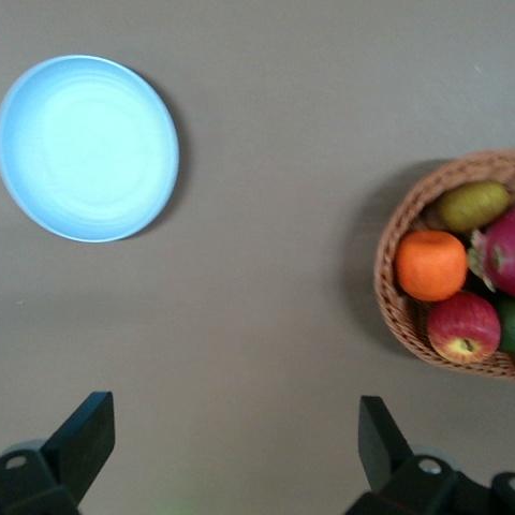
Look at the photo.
**Before grasping the red apple at pixel <464, 326>, does the gripper need to go left? Reply YES or NO.**
NO

